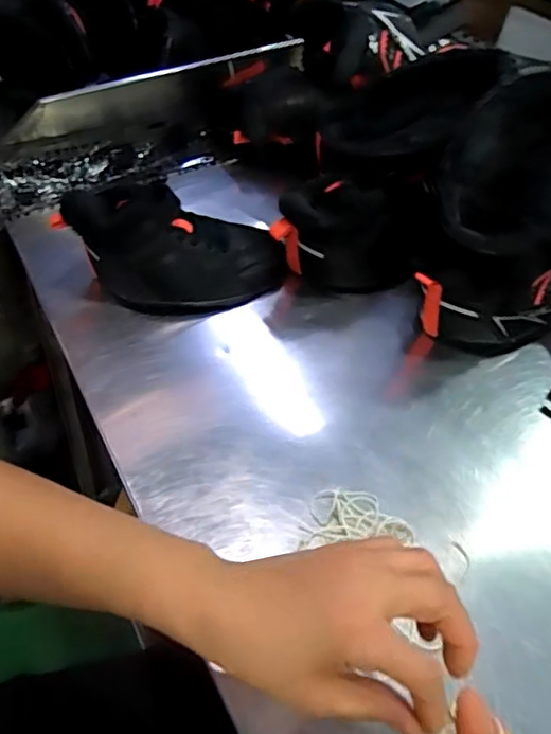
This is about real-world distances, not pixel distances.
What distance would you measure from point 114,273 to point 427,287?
11.81 inches

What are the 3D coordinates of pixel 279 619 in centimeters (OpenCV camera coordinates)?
(0.0, 12.3, 33.0)

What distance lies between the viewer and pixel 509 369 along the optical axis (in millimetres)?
625

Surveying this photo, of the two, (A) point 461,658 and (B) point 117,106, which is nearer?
(A) point 461,658

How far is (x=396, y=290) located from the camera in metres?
0.68

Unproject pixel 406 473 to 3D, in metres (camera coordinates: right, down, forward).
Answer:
(0.108, 0.088, 0.561)

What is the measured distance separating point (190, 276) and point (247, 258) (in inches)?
2.65

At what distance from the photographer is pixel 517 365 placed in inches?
24.77

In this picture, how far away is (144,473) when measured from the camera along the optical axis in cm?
52.3

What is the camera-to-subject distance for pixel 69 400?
35.81 inches

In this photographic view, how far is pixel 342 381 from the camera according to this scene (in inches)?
24.32

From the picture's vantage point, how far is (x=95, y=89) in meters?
0.71

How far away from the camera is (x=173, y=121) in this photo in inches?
32.04

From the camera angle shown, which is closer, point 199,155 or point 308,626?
point 308,626

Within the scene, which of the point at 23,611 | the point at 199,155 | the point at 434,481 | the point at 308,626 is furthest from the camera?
the point at 23,611

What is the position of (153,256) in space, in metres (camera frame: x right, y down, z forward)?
(-0.121, -0.109, 0.606)

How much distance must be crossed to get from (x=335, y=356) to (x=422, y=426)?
0.10 metres

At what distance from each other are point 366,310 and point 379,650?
1.327ft

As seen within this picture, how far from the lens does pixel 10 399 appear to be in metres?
1.03

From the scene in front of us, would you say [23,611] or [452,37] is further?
[23,611]

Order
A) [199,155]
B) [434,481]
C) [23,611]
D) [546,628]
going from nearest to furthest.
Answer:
[546,628]
[434,481]
[199,155]
[23,611]

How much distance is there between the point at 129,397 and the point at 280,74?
1.573ft

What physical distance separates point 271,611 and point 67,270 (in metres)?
0.49
